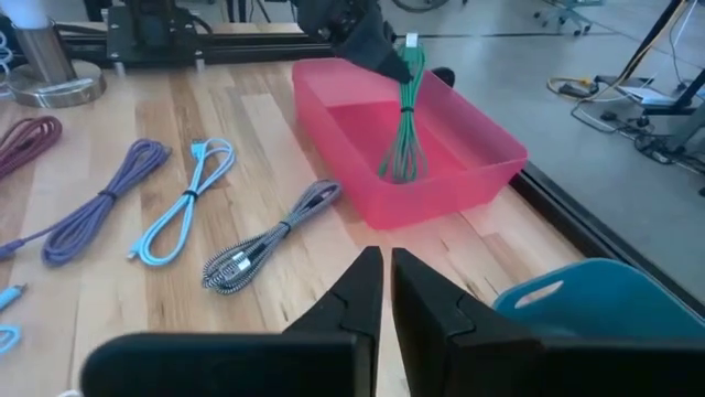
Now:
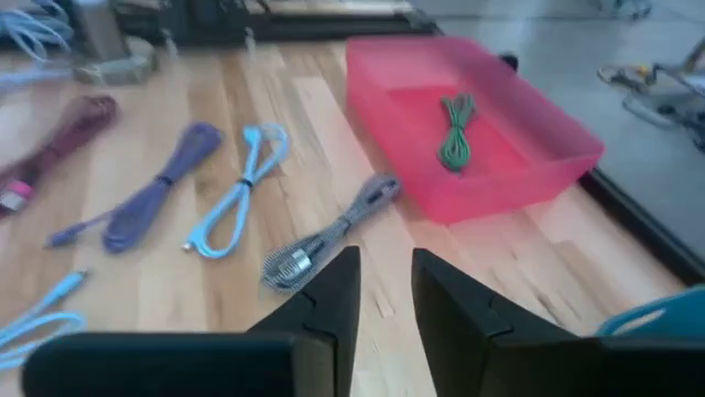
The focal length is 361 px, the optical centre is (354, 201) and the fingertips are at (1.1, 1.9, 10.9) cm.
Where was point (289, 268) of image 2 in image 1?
[229, 270]
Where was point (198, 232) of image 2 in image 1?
[142, 242]
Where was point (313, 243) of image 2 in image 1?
[254, 245]
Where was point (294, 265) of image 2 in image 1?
[234, 267]
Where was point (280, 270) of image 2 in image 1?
[220, 272]
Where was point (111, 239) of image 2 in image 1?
[52, 254]
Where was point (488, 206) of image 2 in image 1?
[422, 206]
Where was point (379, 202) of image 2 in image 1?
[319, 206]
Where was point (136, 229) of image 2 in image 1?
[77, 243]
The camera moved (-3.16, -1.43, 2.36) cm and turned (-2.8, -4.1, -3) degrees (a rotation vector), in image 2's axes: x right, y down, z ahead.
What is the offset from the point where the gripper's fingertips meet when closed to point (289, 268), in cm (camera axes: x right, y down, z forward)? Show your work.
Match in image 1: (229, 270)
Lens distortion: small
Corrected for the turn = (229, 270) rotated by (2.8, 4.1, 3) degrees = (255, 245)
Parallax in x = 255 − 289 = -34 px
Pixels from centre = 255 − 354 = -99 px
Depth = (focal length × move right − pixels from centre × move ahead) / parallax = (361 × (-3.16) − (-99) × 2.36) / (-34) = (-1140.76 − (-233.64)) / (-34) = -907.12 / (-34) = 26.7 cm
Right of the camera = (x − centre x) × depth / focal length = (289 − 354) × 26.7 / 361 = -4.8 cm
Down from the camera = (y − centre y) × depth / focal length = (268 − 201) × 26.7 / 361 = 5.0 cm
Offset = (right, down, depth) − fingertips = (-4.8, 5.0, 26.7) − (1.1, 1.9, 10.9) = (-5.9, 3.1, 15.8) cm
If I closed now, would that point be between the fingertips? no
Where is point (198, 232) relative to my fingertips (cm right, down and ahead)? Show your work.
Match in image 1: (142, 242)
Lens distortion: small, but there's too little parallax to triangulate reliably
Depth by eye ≈ 28.7 cm
Right of the camera = (x − centre x) × depth / focal length = (198 − 354) × 28.7 / 361 = -12.4 cm
Down from the camera = (y − centre y) × depth / focal length = (232 − 201) × 28.7 / 361 = 2.5 cm
Offset = (right, down, depth) − fingertips = (-12.4, 2.5, 28.7) − (1.1, 1.9, 10.9) = (-13.5, 0.6, 17.8) cm
If I closed now, would that point be between the fingertips? no
